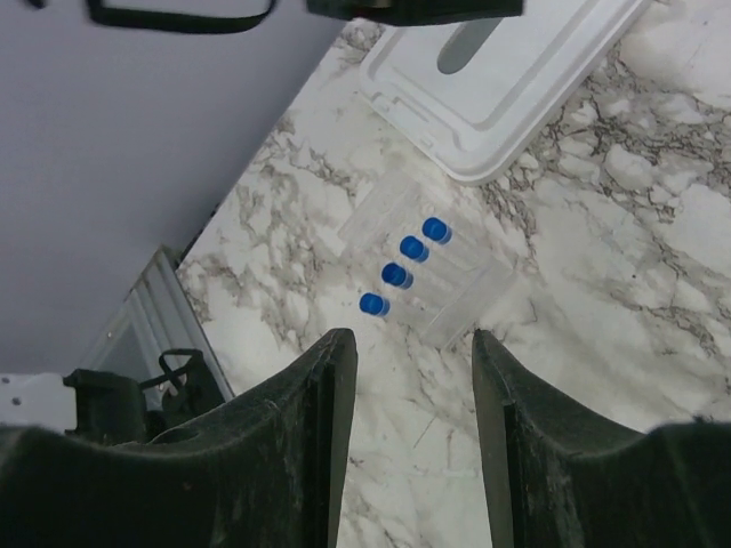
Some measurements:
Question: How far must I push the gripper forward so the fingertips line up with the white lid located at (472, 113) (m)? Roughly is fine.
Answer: 0.27

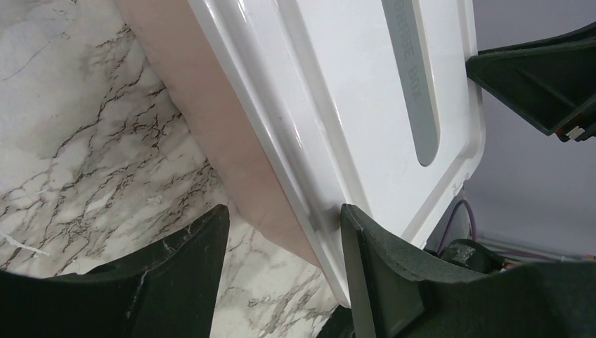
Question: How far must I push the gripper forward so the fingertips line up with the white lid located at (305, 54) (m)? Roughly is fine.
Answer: 0.04

